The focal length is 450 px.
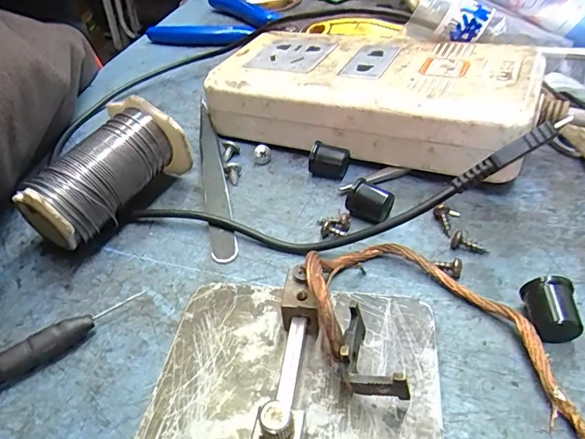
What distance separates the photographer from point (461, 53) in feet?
0.66

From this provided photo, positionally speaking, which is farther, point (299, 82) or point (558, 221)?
point (299, 82)

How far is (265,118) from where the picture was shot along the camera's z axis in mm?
212

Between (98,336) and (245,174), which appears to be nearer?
(98,336)

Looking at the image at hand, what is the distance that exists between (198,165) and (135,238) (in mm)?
49

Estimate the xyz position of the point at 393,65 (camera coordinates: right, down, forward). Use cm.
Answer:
(4.4, -6.7, 19.8)

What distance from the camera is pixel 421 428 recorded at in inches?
4.55

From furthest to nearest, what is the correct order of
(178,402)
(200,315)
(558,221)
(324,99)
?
1. (324,99)
2. (558,221)
3. (200,315)
4. (178,402)

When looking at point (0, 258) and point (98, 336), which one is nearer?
point (98, 336)

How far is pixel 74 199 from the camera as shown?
0.16 m

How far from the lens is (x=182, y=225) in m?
0.19

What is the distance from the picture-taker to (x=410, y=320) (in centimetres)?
13.9

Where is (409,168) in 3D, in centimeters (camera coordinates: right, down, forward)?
(5.0, -2.2, 19.5)

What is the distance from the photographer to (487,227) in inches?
6.79

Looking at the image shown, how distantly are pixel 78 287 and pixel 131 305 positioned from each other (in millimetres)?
25

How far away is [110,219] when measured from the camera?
17.7 cm

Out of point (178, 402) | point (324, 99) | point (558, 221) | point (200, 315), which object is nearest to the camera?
point (178, 402)

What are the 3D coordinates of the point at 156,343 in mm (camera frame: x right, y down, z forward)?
(-44, 40, 147)

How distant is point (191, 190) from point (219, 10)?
0.24m

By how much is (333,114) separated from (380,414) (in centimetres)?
12.1

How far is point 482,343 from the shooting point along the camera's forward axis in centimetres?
13.7

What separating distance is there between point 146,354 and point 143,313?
17mm

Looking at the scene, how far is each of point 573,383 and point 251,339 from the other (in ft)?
0.30
